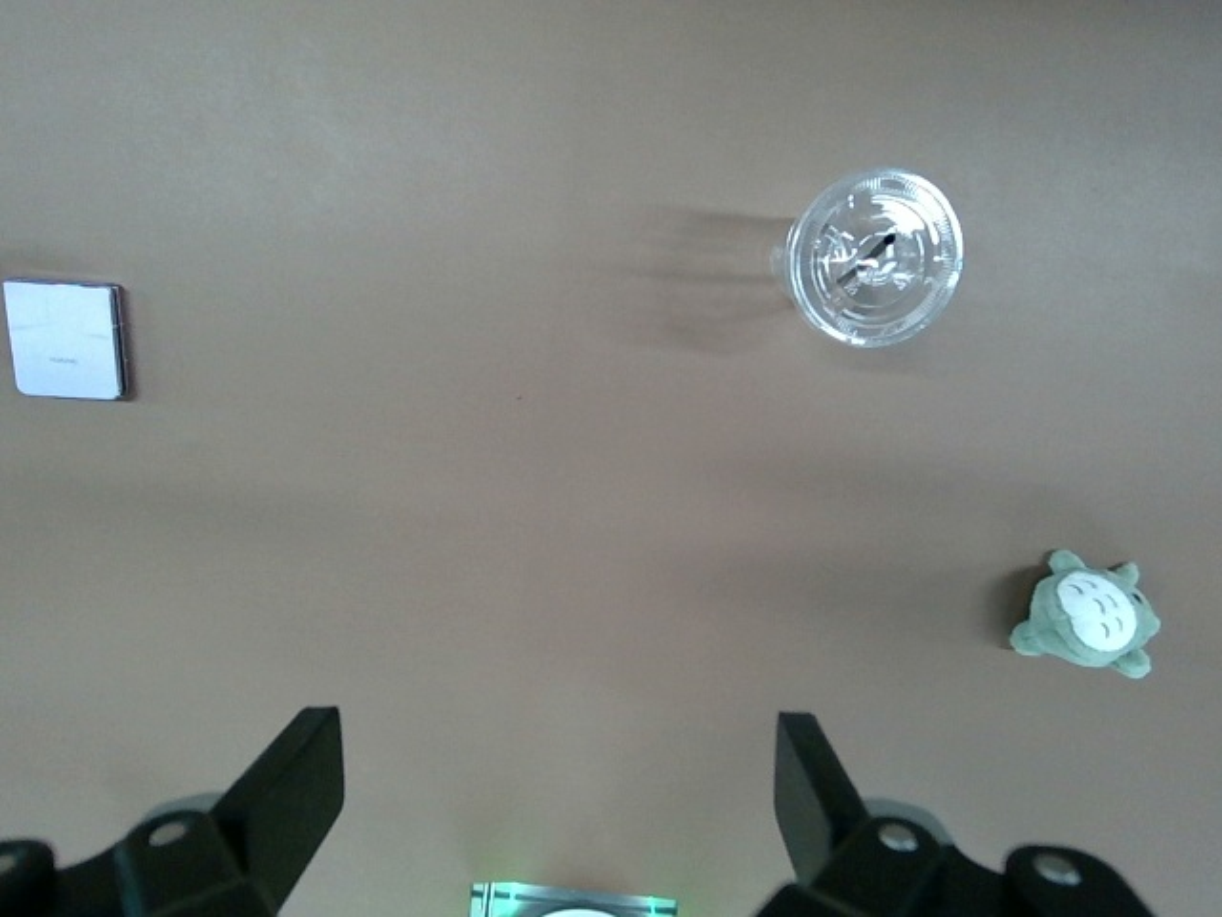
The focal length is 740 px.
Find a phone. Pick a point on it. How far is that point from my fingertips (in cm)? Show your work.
Where the fingertips would meet: pixel (567, 730), depth ≈ 16.4 cm
Phone: pixel (67, 342), depth ≈ 54.4 cm
Ahead = object depth − fingertip depth = 54.4 − 16.4 = 38.0 cm
Right of the fingertips ≈ -39.7 cm
Down from the fingertips ≈ -14.8 cm
Distance = √(ahead² + right² + down²) = √(38.0² + (-39.7)² + (-14.8)²) = 56.9 cm
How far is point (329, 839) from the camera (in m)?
0.68
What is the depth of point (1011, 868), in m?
0.10
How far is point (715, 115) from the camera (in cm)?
52.7
